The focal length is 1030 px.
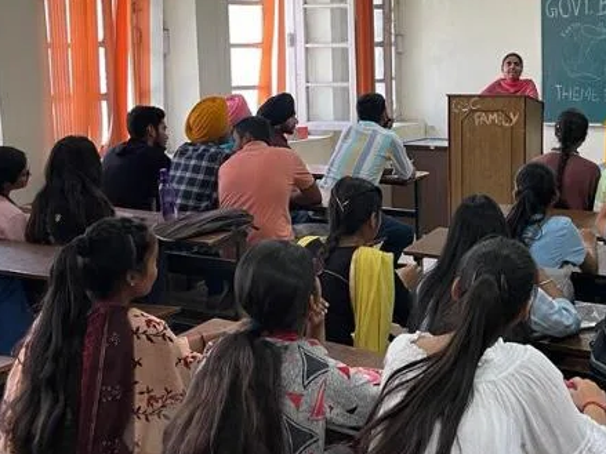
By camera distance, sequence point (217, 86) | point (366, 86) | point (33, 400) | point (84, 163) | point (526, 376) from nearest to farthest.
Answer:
point (526, 376) < point (33, 400) < point (84, 163) < point (217, 86) < point (366, 86)

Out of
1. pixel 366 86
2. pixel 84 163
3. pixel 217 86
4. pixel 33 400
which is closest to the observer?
pixel 33 400

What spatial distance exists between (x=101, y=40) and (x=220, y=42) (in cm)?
83

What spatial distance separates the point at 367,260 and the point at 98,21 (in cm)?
349

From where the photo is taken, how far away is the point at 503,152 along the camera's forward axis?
5.95 m

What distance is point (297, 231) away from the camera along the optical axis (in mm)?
5207

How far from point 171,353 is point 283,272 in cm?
40

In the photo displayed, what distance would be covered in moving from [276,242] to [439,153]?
571cm

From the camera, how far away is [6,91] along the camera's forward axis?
5.39 metres

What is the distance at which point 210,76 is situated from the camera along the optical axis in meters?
6.44

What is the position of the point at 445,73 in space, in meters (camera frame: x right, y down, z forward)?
(1.14, -1.23, 8.25)

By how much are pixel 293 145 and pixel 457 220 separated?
4.51 m

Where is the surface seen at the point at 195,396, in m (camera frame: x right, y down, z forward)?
(-0.19, 0.30, 1.84)

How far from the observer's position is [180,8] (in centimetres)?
636

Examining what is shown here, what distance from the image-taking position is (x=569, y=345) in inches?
111

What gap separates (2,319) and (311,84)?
4.19m

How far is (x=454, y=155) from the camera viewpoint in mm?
6157

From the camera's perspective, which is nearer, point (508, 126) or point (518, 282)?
point (518, 282)

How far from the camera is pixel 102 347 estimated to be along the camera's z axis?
2.07 m

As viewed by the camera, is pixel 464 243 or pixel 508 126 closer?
pixel 464 243

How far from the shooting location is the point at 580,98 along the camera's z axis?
7.56 metres

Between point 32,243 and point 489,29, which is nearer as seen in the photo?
point 32,243

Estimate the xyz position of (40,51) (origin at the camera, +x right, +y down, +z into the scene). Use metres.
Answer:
(-1.37, -0.92, 5.55)
